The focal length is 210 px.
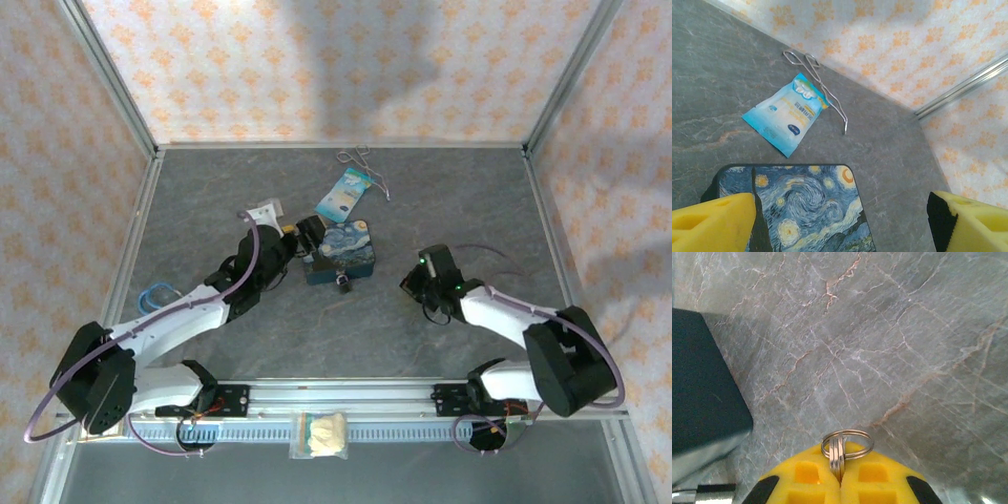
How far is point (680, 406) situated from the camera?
12.6cm

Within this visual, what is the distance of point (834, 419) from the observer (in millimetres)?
115

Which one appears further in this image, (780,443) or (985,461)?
(780,443)

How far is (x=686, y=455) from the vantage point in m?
0.122

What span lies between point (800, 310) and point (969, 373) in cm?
9.2

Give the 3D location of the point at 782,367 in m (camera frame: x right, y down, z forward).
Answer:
(-0.039, -0.006, 0.133)

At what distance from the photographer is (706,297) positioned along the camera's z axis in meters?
0.173

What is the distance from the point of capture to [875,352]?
0.097 metres

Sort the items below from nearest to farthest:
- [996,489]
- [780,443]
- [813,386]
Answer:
[996,489] < [813,386] < [780,443]

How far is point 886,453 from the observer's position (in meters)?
0.100

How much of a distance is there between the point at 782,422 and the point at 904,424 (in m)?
0.084

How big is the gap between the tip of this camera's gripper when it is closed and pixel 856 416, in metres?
0.021

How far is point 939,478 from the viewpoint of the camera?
3.47 inches

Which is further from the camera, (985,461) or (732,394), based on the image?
(732,394)

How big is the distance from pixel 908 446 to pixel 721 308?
0.553 feet

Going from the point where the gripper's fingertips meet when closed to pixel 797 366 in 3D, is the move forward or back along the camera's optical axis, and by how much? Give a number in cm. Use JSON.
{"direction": "forward", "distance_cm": 3.2}

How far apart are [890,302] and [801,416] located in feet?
0.275

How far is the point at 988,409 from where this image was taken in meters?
0.076

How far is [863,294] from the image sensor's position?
97 millimetres

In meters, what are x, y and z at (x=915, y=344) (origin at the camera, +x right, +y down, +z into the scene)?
(0.031, -0.013, 0.087)

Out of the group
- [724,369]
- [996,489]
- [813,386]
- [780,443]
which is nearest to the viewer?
[996,489]

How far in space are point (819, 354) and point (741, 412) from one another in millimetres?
84

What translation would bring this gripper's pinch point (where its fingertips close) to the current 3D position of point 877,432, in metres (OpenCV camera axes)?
(0.017, -0.007, 0.008)

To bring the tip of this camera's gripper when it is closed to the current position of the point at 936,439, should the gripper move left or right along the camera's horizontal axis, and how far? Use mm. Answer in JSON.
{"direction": "right", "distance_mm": 40}

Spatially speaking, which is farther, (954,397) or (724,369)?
(724,369)

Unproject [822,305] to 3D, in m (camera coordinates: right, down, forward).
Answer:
(-0.011, -0.038, 0.111)

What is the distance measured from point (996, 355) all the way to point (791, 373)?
0.339ft
